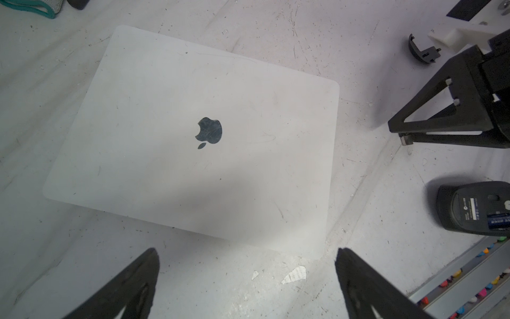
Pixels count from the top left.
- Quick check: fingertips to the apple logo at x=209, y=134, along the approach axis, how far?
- I'd say 13.8 cm.
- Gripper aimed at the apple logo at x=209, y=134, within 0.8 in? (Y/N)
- N
